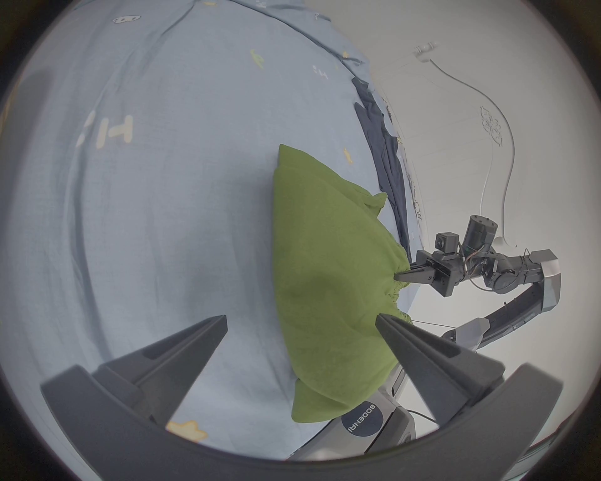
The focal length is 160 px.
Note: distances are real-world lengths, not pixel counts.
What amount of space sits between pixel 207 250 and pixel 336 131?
297mm

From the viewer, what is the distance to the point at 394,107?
0.737 meters

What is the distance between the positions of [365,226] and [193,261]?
0.170 metres

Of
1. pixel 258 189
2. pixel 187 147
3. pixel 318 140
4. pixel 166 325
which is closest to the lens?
pixel 166 325

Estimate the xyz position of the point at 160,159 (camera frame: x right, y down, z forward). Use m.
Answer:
(-0.102, -0.059, 0.087)

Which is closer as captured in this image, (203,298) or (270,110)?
(203,298)

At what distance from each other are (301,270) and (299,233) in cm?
2.7

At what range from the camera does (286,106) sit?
0.182m

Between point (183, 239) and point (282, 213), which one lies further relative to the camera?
point (282, 213)

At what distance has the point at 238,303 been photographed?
118mm

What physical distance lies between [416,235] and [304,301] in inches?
30.83

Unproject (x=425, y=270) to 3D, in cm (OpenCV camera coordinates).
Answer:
(20.8, 5.0, 22.5)

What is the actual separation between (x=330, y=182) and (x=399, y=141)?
93.5cm

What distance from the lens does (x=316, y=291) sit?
0.122 metres

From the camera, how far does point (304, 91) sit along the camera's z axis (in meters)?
0.217

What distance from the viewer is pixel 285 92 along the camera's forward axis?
18.4cm

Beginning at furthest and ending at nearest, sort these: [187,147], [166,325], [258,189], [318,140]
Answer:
[318,140] → [258,189] → [187,147] → [166,325]

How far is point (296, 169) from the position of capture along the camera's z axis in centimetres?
13.6

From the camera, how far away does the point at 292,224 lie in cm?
12.5

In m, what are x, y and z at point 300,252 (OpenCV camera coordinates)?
(0.000, 0.009, 0.121)

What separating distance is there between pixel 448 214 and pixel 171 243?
3.309 ft

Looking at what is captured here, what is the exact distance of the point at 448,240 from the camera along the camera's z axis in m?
0.210
